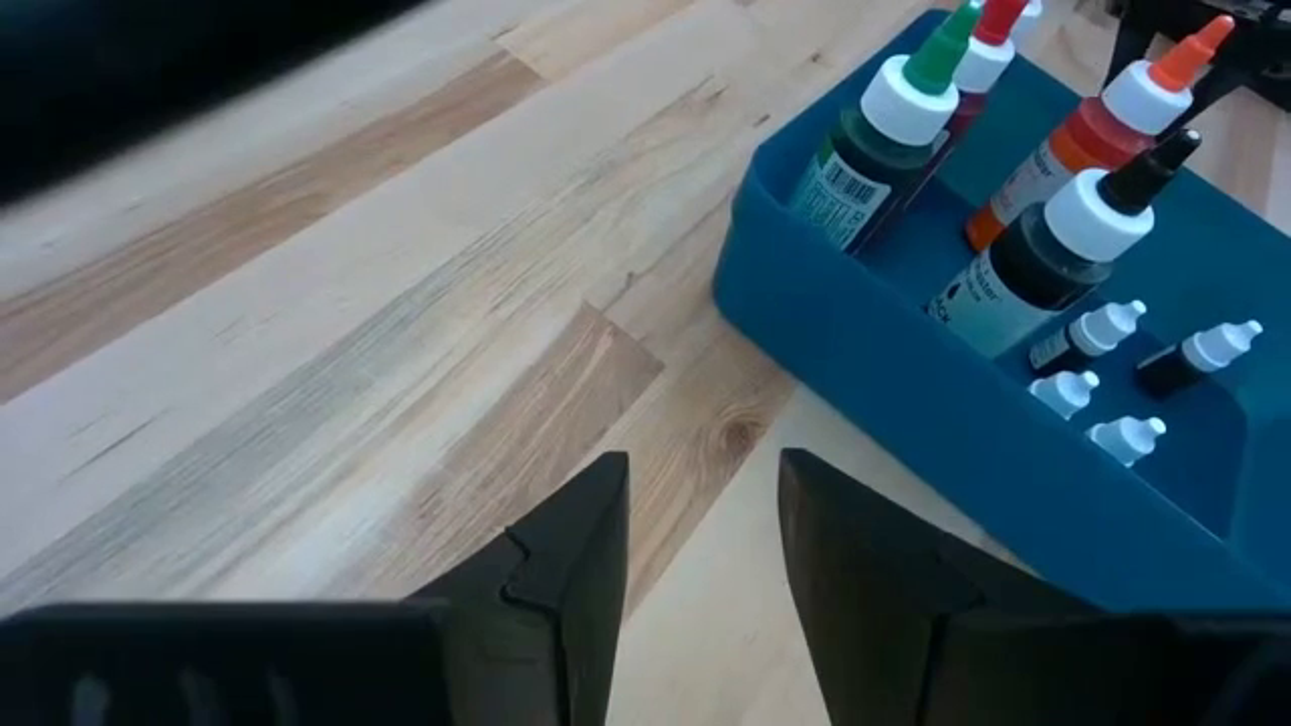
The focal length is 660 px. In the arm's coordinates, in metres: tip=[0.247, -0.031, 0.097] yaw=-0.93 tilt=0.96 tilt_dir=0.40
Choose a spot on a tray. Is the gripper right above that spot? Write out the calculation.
Tray: pixel (1154, 535)
Going straight down, the gripper lands at: (571, 618)
Offset right in the image ≈ 0.175 m
Offset up in the image ≈ 0.024 m
Image right, in the arm's axes = (cos(yaw), sin(yaw)) = (cos(-0.93), sin(-0.93)) = (0.598, -0.802)
Image up, in the arm's axes = (-sin(yaw), cos(yaw)) = (0.802, 0.598)
Move = offset right · image right + offset up · image up = 0.175 · (0.598, -0.802) + 0.024 · (0.802, 0.598) = (0.124, -0.126) m
Goal = tip + move = (0.247, -0.031) + (0.124, -0.126) = (0.371, -0.157) m
Length of the move = √(0.124² + (-0.126)²) = 0.177 m
Lined up (within 0.02 m)? 0.177 ≥ 0.02, so no
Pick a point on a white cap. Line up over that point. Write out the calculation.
White cap: pixel (902, 111)
Going straight down, the gripper lands at: (571, 618)
Offset right in the image ≈ 0.077 m
Offset up in the image ≈ 0.141 m
Image right, in the arm's axes = (cos(yaw), sin(yaw)) = (cos(-0.93), sin(-0.93)) = (0.598, -0.802)
Image up, in the arm's axes = (-sin(yaw), cos(yaw)) = (0.802, 0.598)
Move = offset right · image right + offset up · image up = 0.077 · (0.598, -0.802) + 0.141 · (0.802, 0.598) = (0.159, 0.023) m
Goal = tip + move = (0.247, -0.031) + (0.159, 0.023) = (0.406, -0.008) m
Length of the move = √(0.159² + 0.023²) = 0.161 m
Lined up before moving (within 0.02 m)? 0.161 ≥ 0.02, so no
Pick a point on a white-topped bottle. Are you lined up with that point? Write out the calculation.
White-topped bottle: pixel (1086, 339)
Going straight down, the gripper lands at: (571, 618)
Offset right in the image ≈ 0.205 m
Offset up in the image ≈ 0.116 m
Image right, in the arm's axes = (cos(yaw), sin(yaw)) = (cos(-0.93), sin(-0.93)) = (0.598, -0.802)
Image up, in the arm's axes = (-sin(yaw), cos(yaw)) = (0.802, 0.598)
Move = offset right · image right + offset up · image up = 0.205 · (0.598, -0.802) + 0.116 · (0.802, 0.598) = (0.216, -0.095) m
Goal = tip + move = (0.247, -0.031) + (0.216, -0.095) = (0.463, -0.126) m
Length of the move = √(0.216² + (-0.095)²) = 0.236 m
Lined up (within 0.02 m)? 0.236 ≥ 0.02, so no
